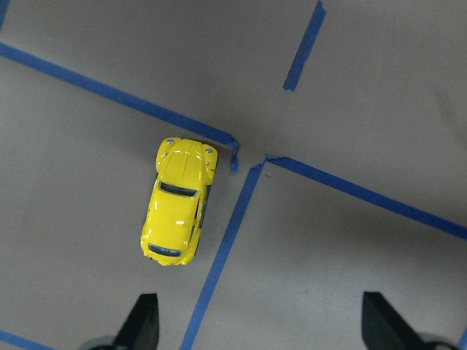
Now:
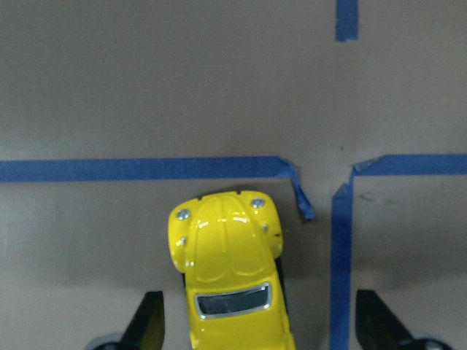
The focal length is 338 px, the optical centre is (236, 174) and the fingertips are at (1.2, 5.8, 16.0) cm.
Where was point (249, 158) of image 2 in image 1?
[215, 129]
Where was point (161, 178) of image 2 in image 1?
[167, 121]
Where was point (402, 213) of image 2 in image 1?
[283, 190]
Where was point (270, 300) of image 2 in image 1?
[195, 196]
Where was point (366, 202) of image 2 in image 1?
[267, 177]
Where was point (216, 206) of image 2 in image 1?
[188, 145]
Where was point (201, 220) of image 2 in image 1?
[177, 148]
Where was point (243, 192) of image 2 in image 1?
[205, 144]
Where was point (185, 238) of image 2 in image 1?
[166, 153]
